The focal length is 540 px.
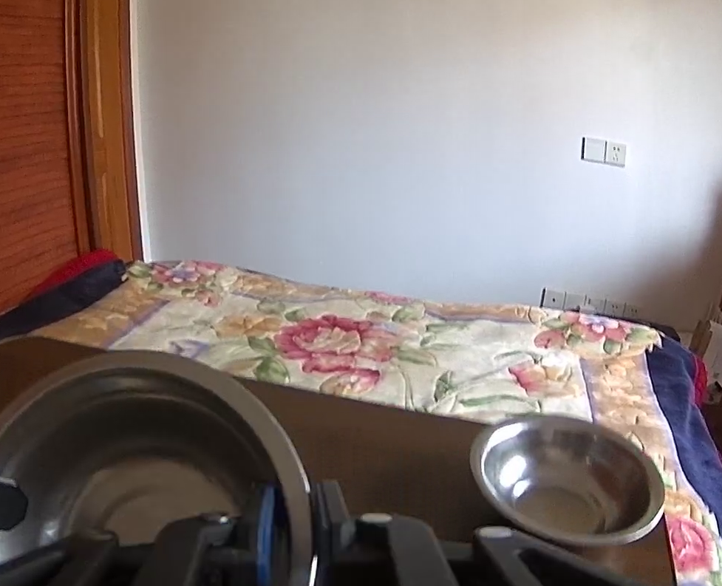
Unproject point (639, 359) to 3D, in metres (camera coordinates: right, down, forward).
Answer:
(0.655, 0.134, 1.160)

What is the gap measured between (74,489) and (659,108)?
7.166 feet

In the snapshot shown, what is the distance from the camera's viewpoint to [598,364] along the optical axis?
1155 mm

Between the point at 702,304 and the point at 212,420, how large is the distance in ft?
7.491

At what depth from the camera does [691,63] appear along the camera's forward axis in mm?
1685

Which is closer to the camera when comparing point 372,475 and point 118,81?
point 372,475

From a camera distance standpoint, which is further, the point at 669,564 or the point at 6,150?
the point at 6,150

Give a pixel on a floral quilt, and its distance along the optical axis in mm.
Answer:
(366, 332), 1275 mm

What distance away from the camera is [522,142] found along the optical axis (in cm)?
196.6

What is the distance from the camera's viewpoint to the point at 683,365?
1.155m

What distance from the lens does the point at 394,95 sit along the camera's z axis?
203.2cm

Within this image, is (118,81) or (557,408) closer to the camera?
(557,408)

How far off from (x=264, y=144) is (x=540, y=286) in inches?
49.42

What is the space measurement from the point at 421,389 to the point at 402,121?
1.323 m

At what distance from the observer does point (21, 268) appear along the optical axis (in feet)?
3.765

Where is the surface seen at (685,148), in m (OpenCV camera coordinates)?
(1.253, -0.589, 1.793)

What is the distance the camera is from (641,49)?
5.677 ft

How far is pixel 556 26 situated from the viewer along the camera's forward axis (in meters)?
1.796
